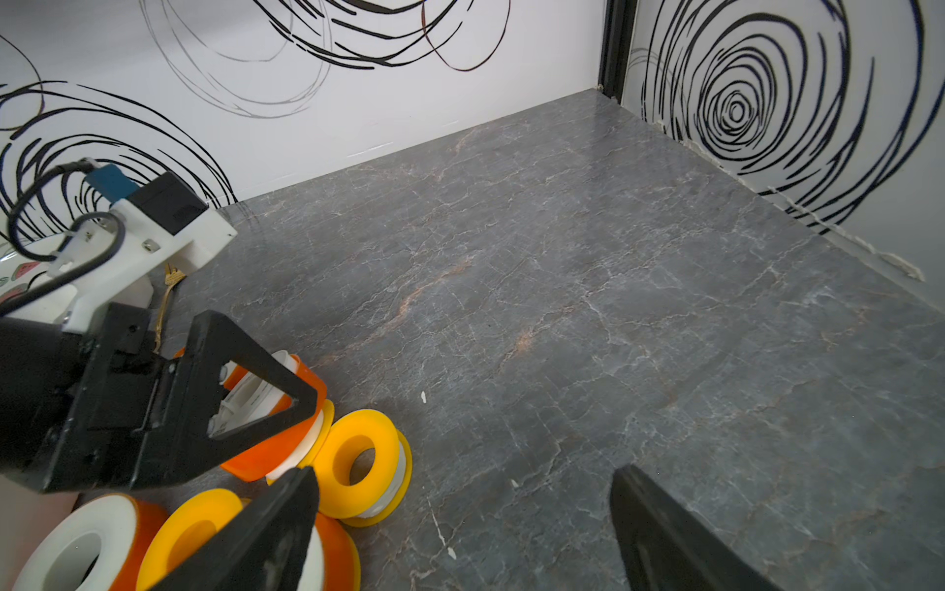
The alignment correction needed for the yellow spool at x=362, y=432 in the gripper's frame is 6.5 cm left and 7.8 cm down.
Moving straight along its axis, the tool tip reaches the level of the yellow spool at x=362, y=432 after 8.8 cm.
